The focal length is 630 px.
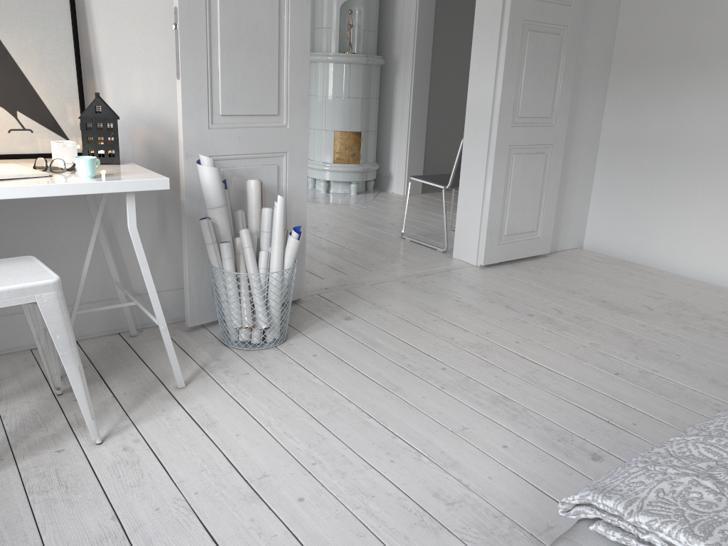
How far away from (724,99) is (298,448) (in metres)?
3.37

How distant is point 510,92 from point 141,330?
247cm

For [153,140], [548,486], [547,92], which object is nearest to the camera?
[548,486]

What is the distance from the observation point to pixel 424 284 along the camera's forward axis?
11.9ft

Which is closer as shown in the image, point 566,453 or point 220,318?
point 566,453

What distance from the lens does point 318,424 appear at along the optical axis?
6.92ft

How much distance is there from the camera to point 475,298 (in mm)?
3439

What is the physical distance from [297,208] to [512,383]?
4.33 feet

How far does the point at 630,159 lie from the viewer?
170 inches

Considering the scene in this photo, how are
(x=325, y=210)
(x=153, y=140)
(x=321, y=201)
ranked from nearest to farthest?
(x=153, y=140)
(x=325, y=210)
(x=321, y=201)

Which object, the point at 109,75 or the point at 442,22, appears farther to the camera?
the point at 442,22

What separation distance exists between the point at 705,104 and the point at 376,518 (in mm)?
3451

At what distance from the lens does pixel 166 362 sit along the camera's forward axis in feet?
8.22

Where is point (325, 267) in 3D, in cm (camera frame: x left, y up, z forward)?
(24, 2, 387)

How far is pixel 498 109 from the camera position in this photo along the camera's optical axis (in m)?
3.72

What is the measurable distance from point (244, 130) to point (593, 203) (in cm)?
286

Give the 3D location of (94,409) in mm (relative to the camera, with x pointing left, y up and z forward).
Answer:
(916, -470, 2140)

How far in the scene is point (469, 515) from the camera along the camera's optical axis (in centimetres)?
170

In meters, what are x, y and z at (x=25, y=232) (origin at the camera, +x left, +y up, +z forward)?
(1.32, 0.15, 2.45)

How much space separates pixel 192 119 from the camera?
2568 mm

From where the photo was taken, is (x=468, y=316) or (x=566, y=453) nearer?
(x=566, y=453)

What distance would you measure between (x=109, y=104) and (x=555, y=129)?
9.02 feet

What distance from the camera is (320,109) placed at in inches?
241
